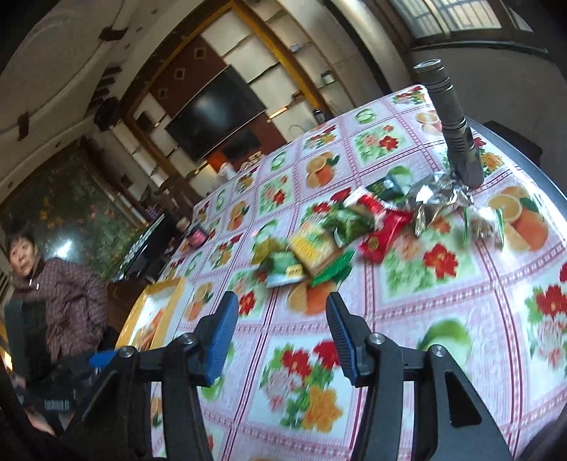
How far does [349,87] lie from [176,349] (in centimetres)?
232.8

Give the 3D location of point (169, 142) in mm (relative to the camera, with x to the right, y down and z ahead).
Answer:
(-1540, -1344, 2516)

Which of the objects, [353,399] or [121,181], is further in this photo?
[121,181]

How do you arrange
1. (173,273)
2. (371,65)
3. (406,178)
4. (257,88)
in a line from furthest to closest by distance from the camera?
(257,88) → (371,65) → (173,273) → (406,178)

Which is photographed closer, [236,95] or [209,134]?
[236,95]

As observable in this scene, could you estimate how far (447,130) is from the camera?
0.530 ft

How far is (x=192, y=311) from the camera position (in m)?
0.368

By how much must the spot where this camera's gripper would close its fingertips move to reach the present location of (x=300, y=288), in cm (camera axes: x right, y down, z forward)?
(2.3, 2.2, 12.8)

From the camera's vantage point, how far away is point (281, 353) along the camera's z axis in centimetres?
20.5

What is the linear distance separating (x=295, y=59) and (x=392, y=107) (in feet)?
6.482

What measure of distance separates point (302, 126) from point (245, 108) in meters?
0.671

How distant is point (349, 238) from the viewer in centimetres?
23.4

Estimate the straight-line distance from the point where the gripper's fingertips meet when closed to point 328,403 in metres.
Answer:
0.105

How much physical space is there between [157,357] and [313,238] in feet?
0.764

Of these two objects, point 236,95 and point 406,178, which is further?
point 236,95

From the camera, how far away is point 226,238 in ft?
1.666

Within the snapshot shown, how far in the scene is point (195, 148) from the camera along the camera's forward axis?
2483 millimetres

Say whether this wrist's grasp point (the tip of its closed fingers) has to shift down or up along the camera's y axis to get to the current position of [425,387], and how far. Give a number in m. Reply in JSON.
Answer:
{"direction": "down", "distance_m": 0.018}

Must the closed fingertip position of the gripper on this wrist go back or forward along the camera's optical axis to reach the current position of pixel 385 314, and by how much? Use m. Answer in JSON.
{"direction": "forward", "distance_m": 0.040}

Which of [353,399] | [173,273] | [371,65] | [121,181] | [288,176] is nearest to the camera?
[353,399]

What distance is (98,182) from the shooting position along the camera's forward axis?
8.204 ft

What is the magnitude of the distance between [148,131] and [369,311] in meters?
3.377

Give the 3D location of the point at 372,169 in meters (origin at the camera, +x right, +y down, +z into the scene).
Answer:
(0.148, -0.114, 0.319)

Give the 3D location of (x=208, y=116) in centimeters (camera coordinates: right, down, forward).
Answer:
(-84.4, -143.5, 216.3)

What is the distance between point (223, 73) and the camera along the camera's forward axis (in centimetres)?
177.0

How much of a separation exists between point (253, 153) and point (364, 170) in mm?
2446

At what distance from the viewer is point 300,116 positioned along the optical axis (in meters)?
2.135
